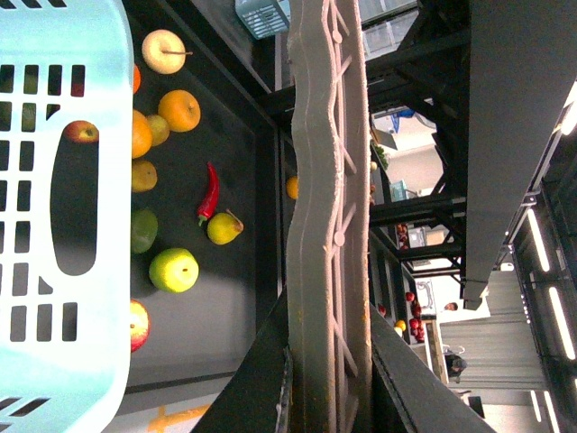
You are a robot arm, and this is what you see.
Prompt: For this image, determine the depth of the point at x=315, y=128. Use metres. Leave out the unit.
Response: 0.077

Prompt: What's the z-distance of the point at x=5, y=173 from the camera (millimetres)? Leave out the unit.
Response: 251

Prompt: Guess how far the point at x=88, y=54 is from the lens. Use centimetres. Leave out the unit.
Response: 24.5

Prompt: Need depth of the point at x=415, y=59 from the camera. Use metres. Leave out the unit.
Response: 0.888

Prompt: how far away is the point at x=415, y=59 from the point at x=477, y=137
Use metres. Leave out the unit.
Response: 0.469

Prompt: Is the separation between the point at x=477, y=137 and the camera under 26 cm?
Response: no

